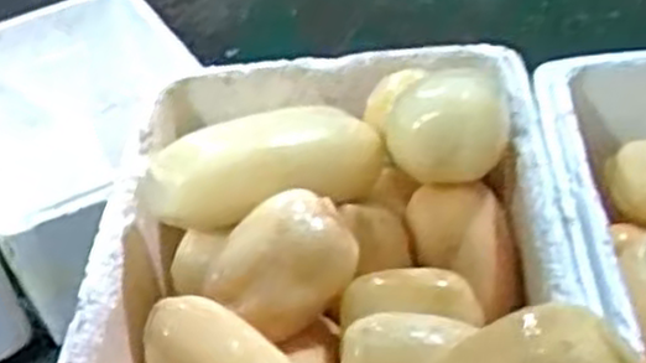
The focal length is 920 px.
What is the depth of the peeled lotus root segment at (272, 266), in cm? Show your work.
Edge pixels: (330, 199), (246, 322)
Actual size ≈ 9.2 cm
Size in pixels = √((330 − 246)² + (322 − 199)²) = 149 px
Distance = focal length × actual size ÷ size in pixels = 920 × 9.2 ÷ 149 = 56.8 cm
